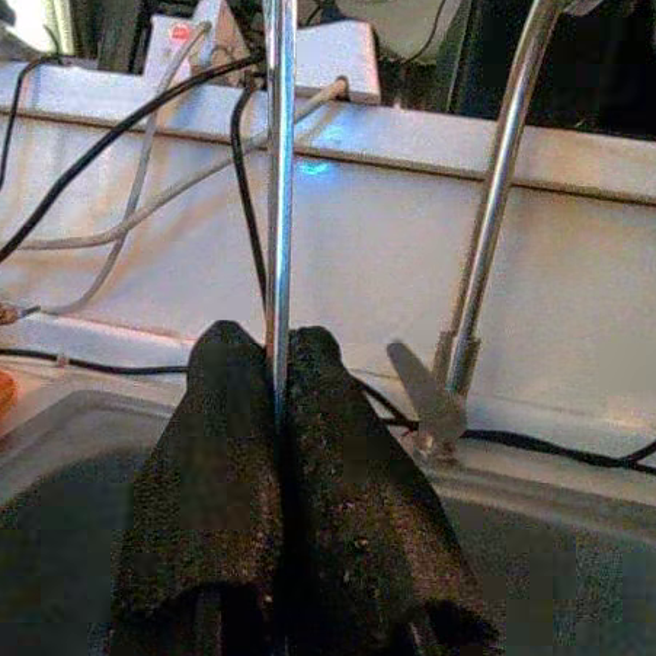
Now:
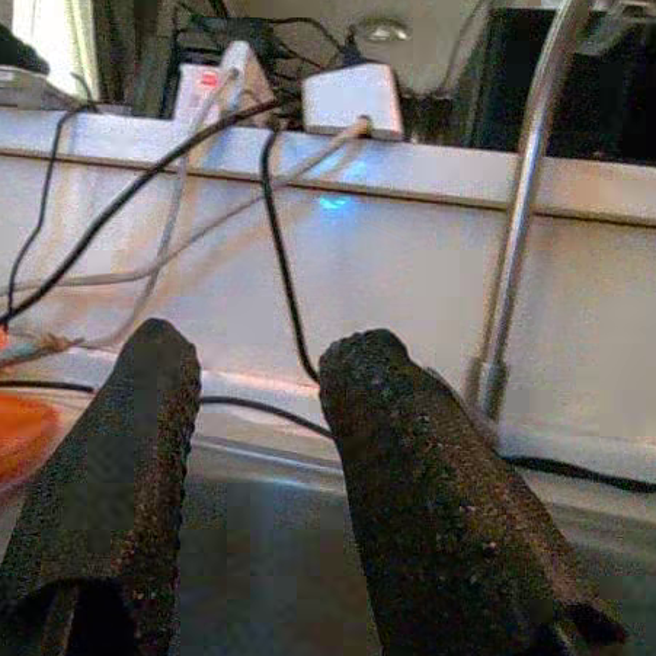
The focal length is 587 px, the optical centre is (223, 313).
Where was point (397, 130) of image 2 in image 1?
[375, 93]
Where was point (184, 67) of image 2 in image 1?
[155, 19]
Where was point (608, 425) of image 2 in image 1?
[575, 400]
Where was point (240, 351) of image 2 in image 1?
[209, 320]
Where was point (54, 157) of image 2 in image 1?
[15, 112]
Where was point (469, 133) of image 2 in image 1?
[450, 99]
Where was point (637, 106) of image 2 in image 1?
[621, 76]
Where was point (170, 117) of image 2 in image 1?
[140, 72]
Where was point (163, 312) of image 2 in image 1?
[130, 278]
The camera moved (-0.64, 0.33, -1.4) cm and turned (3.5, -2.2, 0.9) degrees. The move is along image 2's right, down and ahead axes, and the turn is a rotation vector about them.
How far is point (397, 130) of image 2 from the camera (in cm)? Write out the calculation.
Match in image 1: (375, 93)
Lens distortion: small
Without the rotation = (375, 93) rotated by (-3.5, 2.2, -0.9) degrees = (393, 128)
Shift in x = 393 - 397 = -4 px, too small to triangulate
Depth ≈ 41.2 cm
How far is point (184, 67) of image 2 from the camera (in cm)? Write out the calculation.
Match in image 1: (155, 19)
Lens distortion: small
Without the rotation = (155, 19) rotated by (-3.5, 2.2, -0.9) degrees = (175, 64)
Shift in x = 175 - 184 = -9 px, too small to triangulate
Depth ≈ 52.9 cm
